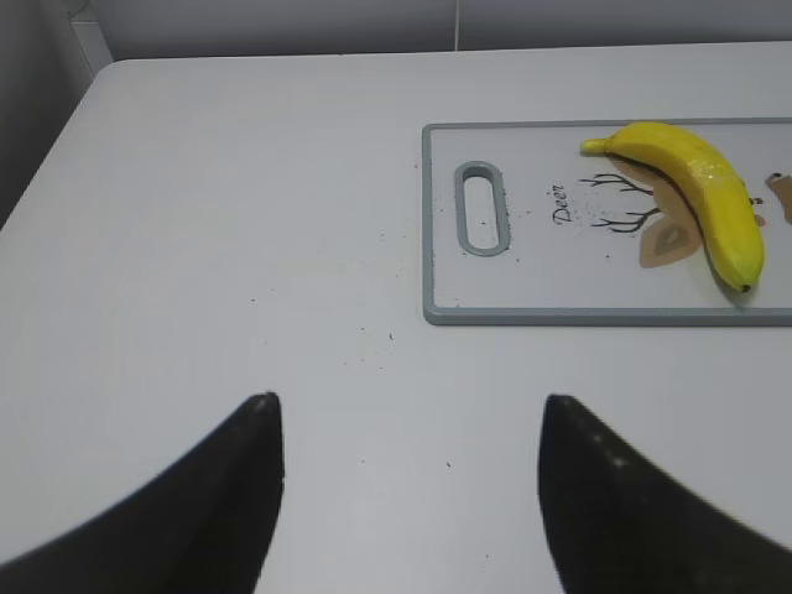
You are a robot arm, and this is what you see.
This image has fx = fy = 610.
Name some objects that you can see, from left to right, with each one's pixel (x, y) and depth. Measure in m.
1. gray cutting board: [521, 227]; 0.477 m
2. yellow banana: [719, 199]; 0.446 m

